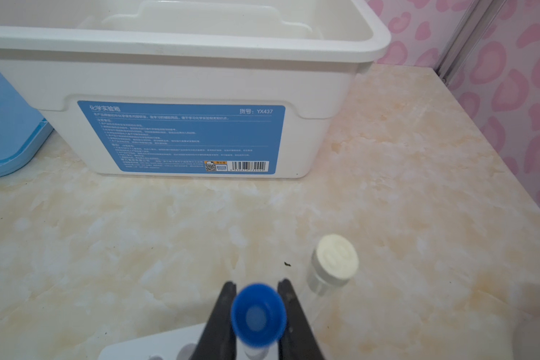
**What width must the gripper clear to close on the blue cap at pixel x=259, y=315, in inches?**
0.6 inches.

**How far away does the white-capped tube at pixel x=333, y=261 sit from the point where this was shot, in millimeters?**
82 millimeters.

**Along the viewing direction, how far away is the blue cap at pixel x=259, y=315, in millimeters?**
70 millimeters.

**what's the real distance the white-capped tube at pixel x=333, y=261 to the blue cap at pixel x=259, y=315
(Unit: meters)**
0.030 meters.

